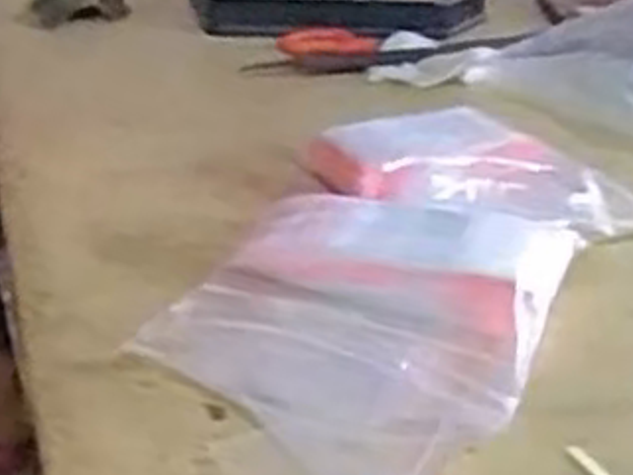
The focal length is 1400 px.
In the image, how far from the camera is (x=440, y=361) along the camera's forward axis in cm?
61.4

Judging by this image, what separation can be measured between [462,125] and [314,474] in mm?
368

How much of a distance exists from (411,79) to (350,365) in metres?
0.499

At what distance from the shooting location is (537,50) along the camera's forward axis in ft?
3.265

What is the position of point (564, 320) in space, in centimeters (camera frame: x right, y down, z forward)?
(12.7, 4.2, 71.8)

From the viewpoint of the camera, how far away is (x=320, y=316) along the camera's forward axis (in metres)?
0.645

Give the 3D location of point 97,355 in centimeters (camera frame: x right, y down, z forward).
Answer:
(-9.8, 5.3, 63.2)

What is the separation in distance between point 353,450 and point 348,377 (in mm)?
36

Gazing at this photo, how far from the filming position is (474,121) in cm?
88.1

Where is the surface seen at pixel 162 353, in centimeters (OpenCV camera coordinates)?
(-6.8, 5.1, 62.6)

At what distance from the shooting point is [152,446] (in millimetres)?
585

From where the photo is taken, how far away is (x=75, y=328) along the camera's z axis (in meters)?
0.654

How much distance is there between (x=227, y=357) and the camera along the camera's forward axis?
61.8 centimetres

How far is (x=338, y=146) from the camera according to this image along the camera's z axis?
0.854m

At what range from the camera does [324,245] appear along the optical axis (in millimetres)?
712

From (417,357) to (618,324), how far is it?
0.177m
